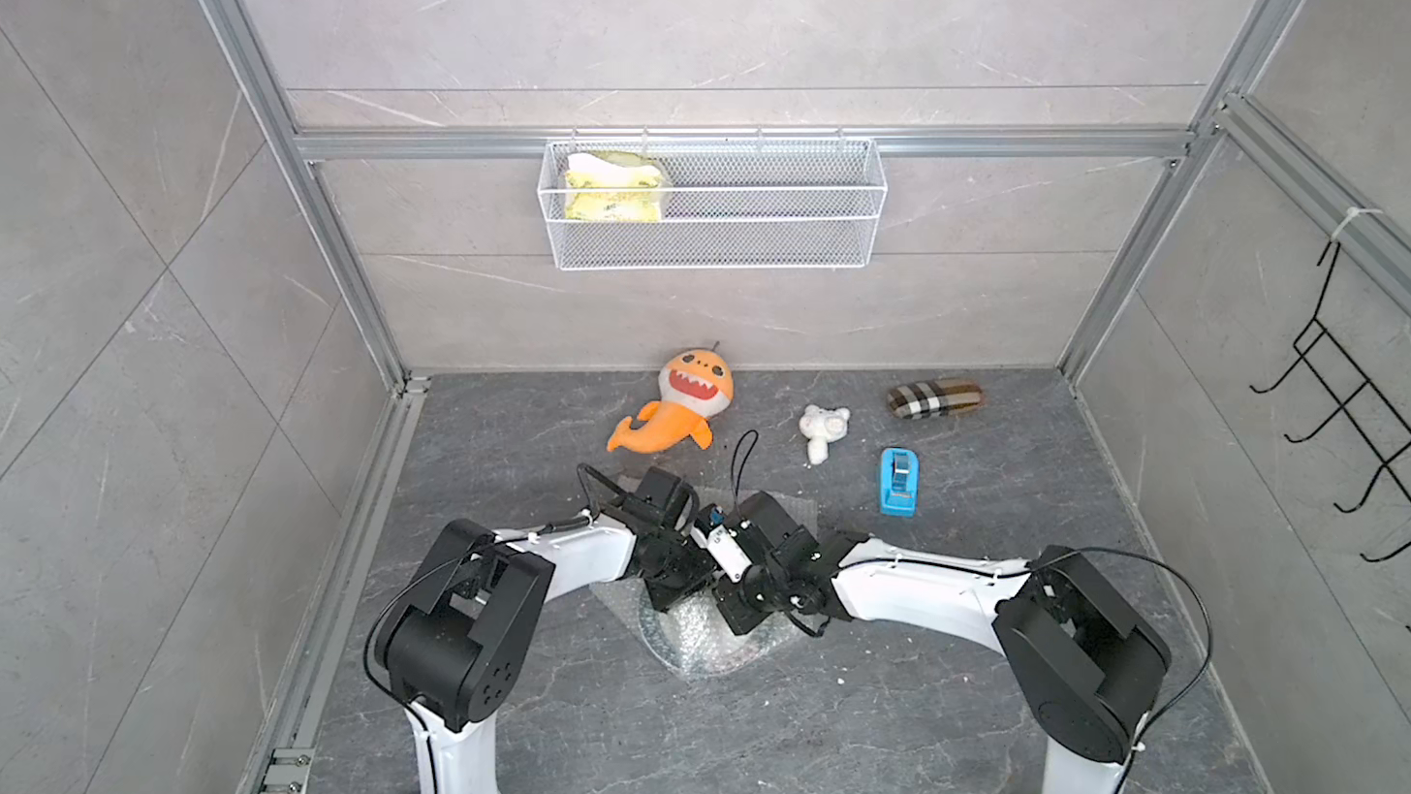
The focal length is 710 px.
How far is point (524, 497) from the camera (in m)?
1.062
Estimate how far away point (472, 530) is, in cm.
56.2
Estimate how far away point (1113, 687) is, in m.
0.490
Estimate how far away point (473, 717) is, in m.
0.506
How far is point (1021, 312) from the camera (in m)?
1.168
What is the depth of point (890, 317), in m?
1.179
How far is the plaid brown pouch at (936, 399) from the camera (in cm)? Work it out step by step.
Physical span ≈ 16.1 cm
Opposite edges: (888, 399), (984, 399)
Span in the image = 984 − 888 = 96 px
Distance = focal length × physical span ÷ span in the image = 710 × 16.1 ÷ 96 = 119.1 cm
